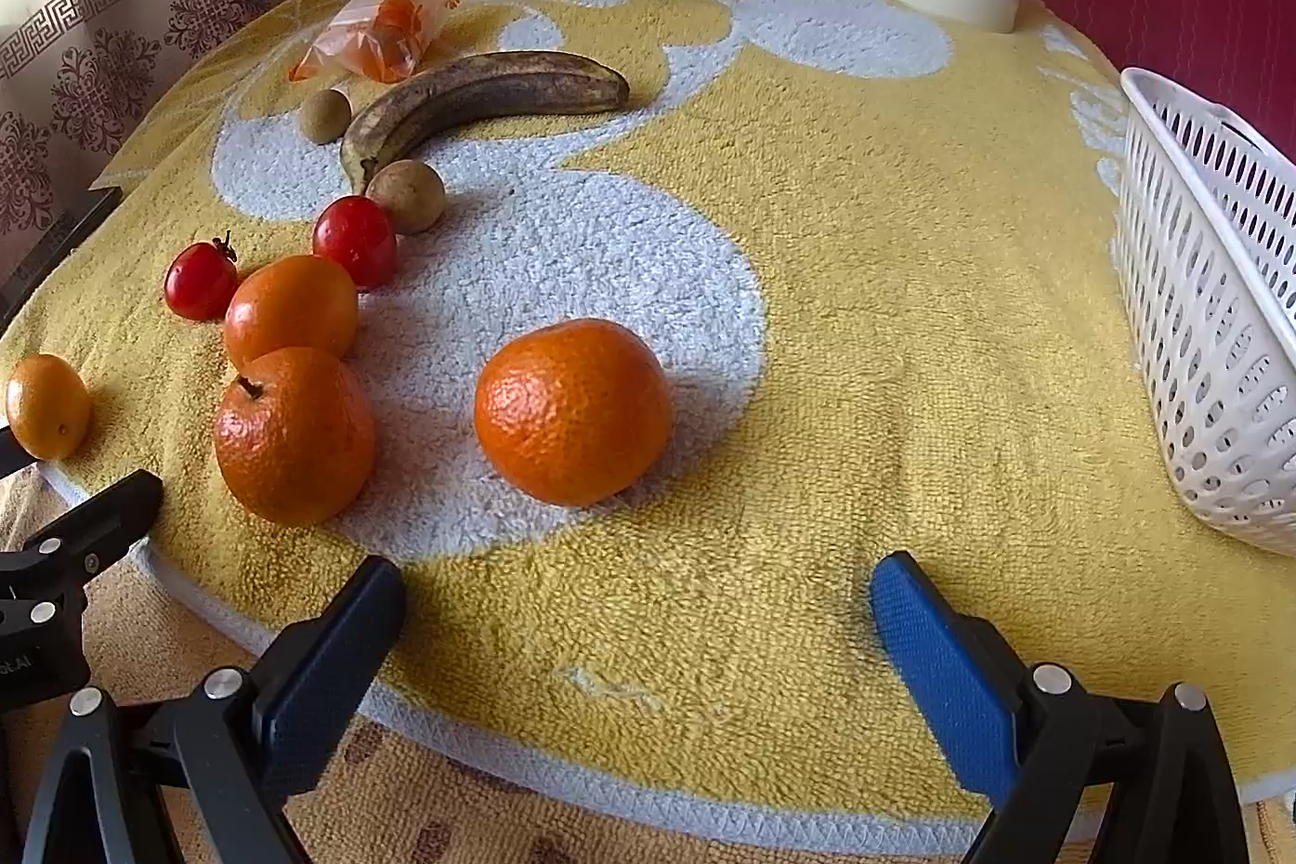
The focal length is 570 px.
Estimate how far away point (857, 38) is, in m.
0.251
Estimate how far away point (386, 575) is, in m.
0.101
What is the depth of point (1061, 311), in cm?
14.2
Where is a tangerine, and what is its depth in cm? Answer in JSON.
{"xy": [573, 414], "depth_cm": 9.8}
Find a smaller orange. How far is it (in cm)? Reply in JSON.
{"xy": [294, 301], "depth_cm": 12.5}
